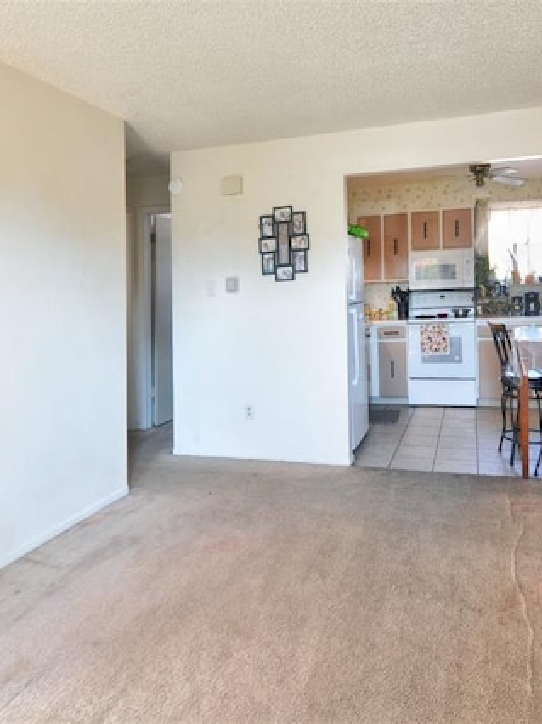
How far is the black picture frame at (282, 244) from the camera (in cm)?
404.7
